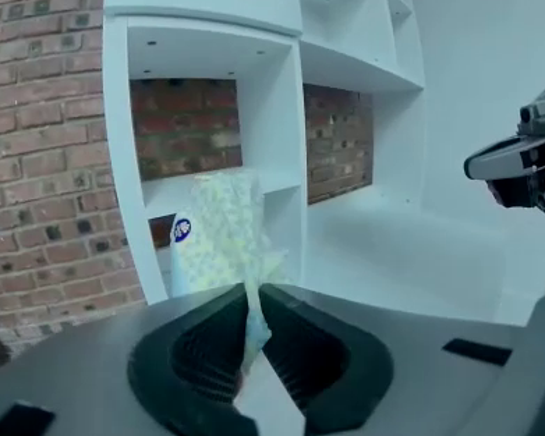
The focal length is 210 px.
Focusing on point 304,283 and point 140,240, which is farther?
point 304,283

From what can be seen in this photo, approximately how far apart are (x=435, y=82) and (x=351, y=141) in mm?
454

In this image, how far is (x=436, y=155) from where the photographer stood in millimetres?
723

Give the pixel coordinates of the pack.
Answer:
[222, 234]

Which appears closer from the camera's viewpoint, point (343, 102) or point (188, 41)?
point (188, 41)

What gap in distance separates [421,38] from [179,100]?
3.137 ft

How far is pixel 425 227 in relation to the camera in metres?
0.695

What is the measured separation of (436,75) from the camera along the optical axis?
600mm

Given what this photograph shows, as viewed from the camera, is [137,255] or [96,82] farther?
[96,82]

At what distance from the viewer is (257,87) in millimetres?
396

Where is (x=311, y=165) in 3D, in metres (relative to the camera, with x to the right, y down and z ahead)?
(0.161, -0.213, 0.835)

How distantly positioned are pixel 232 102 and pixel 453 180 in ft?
2.931

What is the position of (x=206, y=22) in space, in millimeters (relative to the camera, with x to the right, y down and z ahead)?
(-86, -261, 202)

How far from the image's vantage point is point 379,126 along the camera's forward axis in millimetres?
871

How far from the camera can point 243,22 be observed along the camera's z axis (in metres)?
0.224

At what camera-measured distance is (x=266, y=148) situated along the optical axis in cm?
43.4

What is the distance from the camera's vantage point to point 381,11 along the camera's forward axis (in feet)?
1.407

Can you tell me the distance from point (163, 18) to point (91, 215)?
1.609 ft
